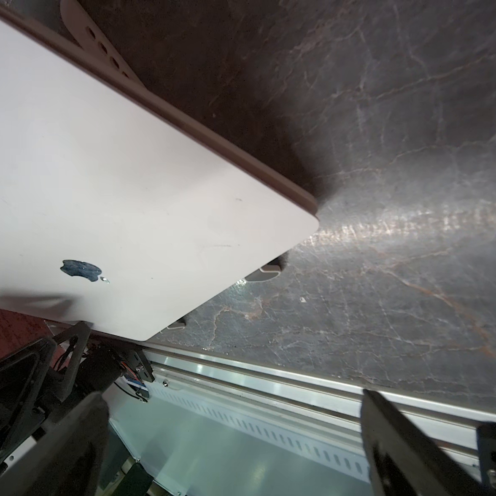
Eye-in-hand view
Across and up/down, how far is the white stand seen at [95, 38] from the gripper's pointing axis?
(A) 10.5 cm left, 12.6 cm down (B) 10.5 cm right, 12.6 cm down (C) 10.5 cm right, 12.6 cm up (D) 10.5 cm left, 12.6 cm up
D
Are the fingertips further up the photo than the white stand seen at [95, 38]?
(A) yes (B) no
B
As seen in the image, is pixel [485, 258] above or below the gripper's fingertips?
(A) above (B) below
A
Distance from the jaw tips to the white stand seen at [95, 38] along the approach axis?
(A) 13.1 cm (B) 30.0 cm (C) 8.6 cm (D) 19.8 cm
D
